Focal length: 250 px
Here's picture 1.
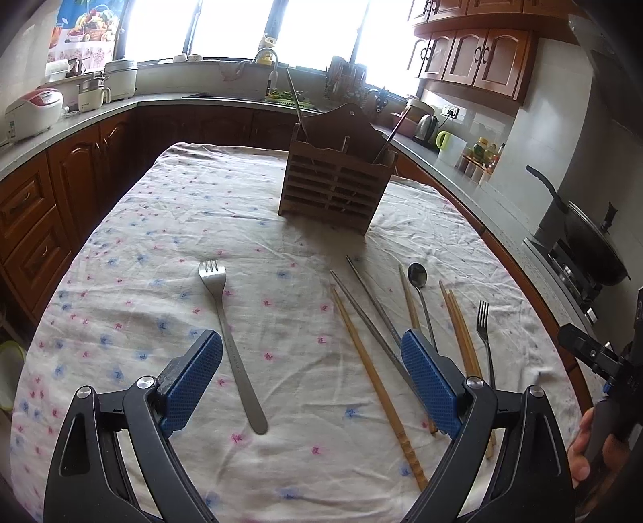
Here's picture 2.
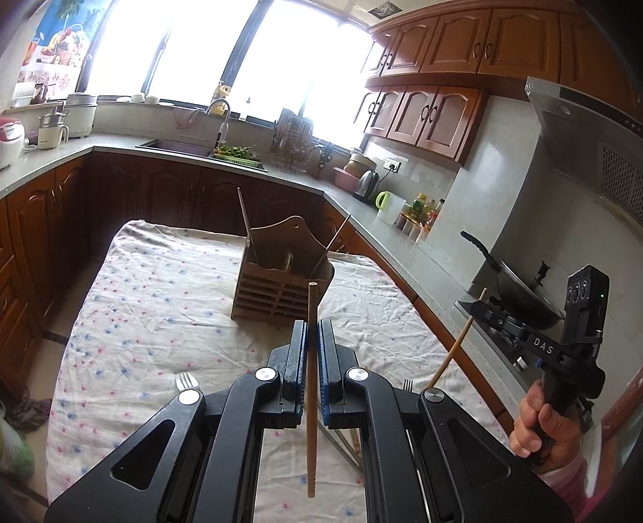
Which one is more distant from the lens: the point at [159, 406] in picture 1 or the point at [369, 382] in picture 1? point at [369, 382] in picture 1
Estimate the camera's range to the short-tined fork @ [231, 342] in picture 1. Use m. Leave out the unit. 0.198
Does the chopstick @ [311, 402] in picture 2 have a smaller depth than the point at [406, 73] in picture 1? Yes.
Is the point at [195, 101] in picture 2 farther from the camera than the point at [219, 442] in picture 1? Yes.
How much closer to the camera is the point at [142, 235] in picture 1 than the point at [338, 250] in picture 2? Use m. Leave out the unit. 0.931
